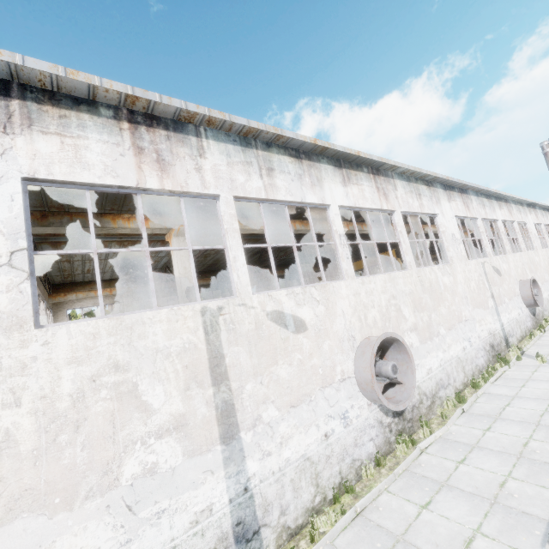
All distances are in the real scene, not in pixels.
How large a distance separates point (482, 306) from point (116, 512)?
17205 mm

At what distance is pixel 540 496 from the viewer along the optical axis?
573 centimetres

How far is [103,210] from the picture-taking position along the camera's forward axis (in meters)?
10.7

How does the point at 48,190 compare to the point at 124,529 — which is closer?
the point at 124,529

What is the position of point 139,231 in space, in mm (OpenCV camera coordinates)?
(-4260, -1366, 8656)

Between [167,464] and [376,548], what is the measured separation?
14.3 feet

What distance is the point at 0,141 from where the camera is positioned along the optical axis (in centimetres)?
467

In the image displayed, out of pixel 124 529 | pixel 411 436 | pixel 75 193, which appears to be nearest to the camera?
pixel 124 529

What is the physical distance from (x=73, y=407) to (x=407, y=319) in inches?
403

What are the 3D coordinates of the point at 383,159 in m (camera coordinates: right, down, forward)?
(4.50, -4.74, 11.29)

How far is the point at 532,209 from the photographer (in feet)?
88.5

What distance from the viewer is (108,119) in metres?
5.78

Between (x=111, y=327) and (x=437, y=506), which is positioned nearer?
(x=111, y=327)

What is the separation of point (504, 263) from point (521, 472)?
16.2 meters

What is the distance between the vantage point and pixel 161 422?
5074 mm

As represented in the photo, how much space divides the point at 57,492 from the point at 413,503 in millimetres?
7010

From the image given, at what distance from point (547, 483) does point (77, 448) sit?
31.0 feet

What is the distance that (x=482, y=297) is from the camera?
15.0 m

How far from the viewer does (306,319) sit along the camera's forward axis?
24.9 ft

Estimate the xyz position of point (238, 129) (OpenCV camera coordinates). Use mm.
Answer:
(-997, -3953, 7508)

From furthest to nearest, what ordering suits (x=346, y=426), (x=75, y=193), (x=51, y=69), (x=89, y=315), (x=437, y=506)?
(x=89, y=315)
(x=75, y=193)
(x=346, y=426)
(x=437, y=506)
(x=51, y=69)

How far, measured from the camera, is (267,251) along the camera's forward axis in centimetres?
2214
